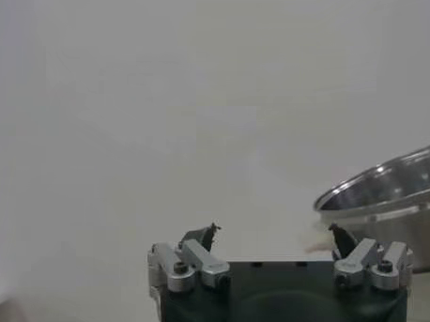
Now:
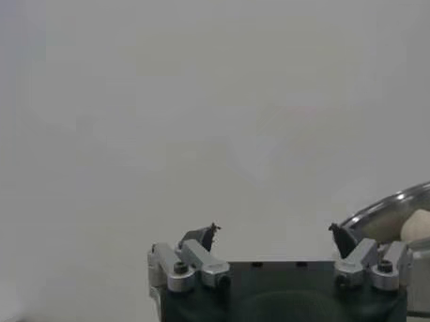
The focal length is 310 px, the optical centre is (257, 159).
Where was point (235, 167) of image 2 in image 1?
[218, 145]
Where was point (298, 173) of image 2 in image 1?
[281, 150]
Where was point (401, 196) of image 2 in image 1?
[380, 169]
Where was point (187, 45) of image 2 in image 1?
[167, 21]
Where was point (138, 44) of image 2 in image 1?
[116, 20]
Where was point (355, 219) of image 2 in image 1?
[336, 191]
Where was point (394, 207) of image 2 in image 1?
[374, 179]
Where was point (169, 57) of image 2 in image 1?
[149, 33]
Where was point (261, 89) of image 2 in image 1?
[243, 66]
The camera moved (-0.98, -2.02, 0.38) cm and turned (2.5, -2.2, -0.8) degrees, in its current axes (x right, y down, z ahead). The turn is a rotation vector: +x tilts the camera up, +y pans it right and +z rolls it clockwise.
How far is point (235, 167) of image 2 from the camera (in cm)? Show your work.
Same point in image 1: (218, 145)
Lens distortion: small
Without the rotation = (218, 145) rotated by (-2.5, 2.2, 0.8) degrees = (230, 158)
Shift in y = 158 - 167 = -9 px, too small to triangulate
Depth ≈ 67.0 cm
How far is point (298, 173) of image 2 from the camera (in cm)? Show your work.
Same point in image 1: (281, 150)
Lens distortion: small
Without the rotation = (281, 150) rotated by (-2.5, 2.2, 0.8) degrees = (293, 164)
Shift in y = 164 - 173 = -9 px, too small to triangulate
Depth ≈ 67.6 cm
